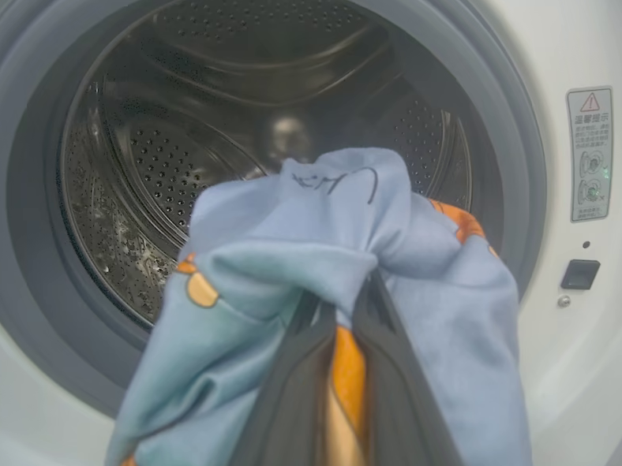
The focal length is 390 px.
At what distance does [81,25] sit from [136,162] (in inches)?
15.79

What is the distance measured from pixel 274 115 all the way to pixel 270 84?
1.54 inches

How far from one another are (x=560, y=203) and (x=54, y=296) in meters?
0.312

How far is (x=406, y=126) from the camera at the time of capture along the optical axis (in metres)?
0.497

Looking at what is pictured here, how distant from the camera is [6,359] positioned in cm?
25.0

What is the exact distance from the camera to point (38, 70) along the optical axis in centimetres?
17.3

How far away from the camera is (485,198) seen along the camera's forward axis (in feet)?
0.777

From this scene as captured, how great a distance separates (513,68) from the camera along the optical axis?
0.585ft

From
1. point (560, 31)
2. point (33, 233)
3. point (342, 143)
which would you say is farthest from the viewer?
point (342, 143)

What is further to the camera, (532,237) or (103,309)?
(103,309)

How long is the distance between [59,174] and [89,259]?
0.070m

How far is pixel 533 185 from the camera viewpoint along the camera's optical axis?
0.209 m

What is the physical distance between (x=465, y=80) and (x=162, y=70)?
1.324 ft

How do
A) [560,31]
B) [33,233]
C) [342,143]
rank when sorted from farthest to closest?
[342,143], [33,233], [560,31]

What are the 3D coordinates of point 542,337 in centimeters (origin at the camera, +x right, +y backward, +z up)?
(16.4, -26.4, -7.5)

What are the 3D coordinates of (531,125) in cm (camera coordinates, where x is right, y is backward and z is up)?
(11.7, -19.1, 5.7)

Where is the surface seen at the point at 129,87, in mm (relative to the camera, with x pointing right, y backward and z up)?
(-222, -488, 179)

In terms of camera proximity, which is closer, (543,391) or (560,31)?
(560,31)

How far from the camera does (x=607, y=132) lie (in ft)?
0.644

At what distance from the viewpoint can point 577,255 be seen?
0.769 feet

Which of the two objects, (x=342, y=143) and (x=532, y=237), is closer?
(x=532, y=237)

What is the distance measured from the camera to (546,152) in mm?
203

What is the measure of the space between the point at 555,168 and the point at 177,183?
476 mm
